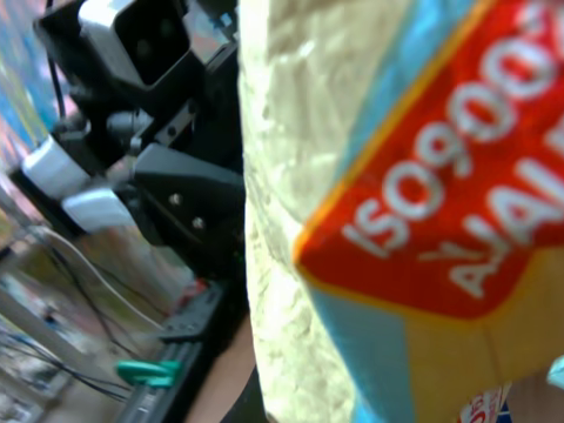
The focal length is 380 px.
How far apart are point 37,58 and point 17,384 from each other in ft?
7.071

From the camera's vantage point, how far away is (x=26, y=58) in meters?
1.119

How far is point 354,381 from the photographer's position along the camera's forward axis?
0.061 meters

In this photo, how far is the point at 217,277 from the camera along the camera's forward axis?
42.0 centimetres

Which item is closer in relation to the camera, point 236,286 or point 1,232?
point 236,286

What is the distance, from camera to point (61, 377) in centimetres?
233.3

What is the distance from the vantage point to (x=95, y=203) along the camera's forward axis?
1.504ft

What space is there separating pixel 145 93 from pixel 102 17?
4.2 cm

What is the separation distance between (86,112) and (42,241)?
1.167m

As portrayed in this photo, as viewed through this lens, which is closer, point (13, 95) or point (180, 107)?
point (180, 107)

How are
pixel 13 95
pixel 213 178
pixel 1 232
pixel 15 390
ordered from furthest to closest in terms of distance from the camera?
pixel 15 390 > pixel 1 232 > pixel 13 95 > pixel 213 178

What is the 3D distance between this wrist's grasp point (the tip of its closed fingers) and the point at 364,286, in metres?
0.047

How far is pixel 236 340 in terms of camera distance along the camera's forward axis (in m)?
0.364

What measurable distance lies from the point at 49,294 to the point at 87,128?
6.936 ft

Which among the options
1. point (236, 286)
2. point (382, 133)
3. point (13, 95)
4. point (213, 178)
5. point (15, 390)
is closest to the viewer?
point (382, 133)

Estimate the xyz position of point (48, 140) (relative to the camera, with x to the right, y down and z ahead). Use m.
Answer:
(-0.253, -0.077, 0.426)

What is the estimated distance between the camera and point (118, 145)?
0.326m

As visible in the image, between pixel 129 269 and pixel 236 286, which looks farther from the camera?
pixel 129 269

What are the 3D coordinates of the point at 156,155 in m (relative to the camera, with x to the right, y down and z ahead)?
(-0.064, -0.029, 0.201)

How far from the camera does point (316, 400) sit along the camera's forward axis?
60 mm

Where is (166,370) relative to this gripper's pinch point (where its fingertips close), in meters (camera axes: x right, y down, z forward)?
(-0.106, 0.106, 0.246)

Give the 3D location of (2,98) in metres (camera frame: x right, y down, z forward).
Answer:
(-0.890, -0.363, 1.260)

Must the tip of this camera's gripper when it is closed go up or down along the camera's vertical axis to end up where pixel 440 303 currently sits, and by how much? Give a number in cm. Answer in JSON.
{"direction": "up", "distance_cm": 2.1}

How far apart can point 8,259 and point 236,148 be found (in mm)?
1284

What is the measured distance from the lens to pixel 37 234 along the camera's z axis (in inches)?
50.55

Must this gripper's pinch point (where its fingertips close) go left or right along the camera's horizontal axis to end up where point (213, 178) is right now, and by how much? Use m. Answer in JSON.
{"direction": "left", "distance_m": 0.038}

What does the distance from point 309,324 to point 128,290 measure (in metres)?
1.502
